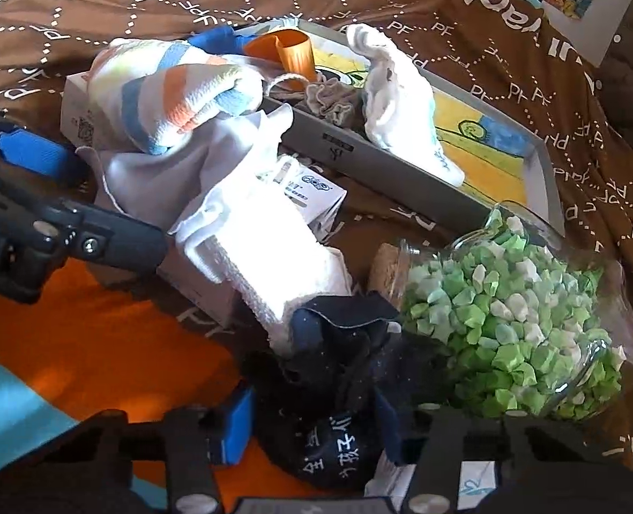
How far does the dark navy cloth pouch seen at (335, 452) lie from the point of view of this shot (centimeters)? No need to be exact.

13 cm

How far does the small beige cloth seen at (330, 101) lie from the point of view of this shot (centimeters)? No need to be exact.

28 cm

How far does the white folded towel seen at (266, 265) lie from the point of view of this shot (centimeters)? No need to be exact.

16 cm

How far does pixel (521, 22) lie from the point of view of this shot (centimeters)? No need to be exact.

53 cm

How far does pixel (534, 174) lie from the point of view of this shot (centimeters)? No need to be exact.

38 cm

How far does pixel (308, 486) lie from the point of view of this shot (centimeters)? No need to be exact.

13 cm

